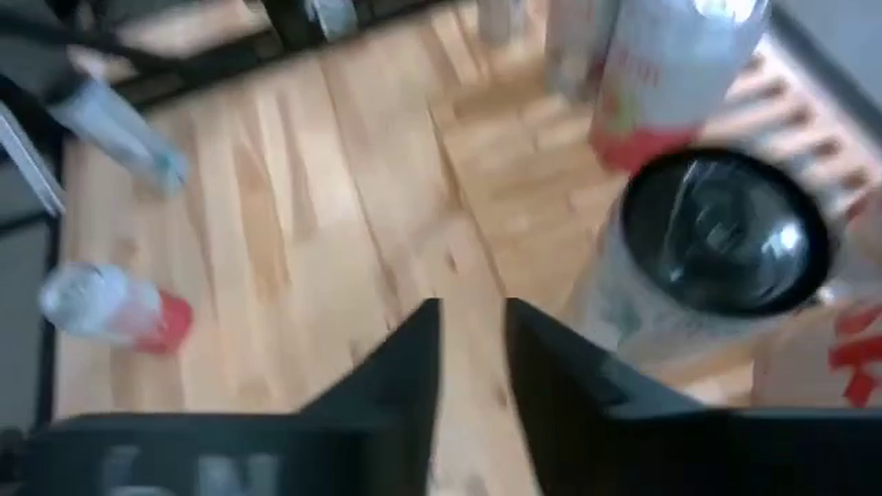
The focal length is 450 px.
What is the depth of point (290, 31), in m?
0.60
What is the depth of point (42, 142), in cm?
58.7
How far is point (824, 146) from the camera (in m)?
0.29
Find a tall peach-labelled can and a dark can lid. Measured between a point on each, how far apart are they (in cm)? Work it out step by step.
Tall peach-labelled can: at (684, 40), depth ≈ 19.8 cm
Dark can lid: at (724, 226), depth ≈ 11.9 cm
Difference across the image ≈ 9.2 cm
Depth difference = 19.8 − 11.9 = 7.9 cm
Straight-line distance = √(difference across the image² + depth difference²) = √(9.2² + 7.9²) = 12.1 cm
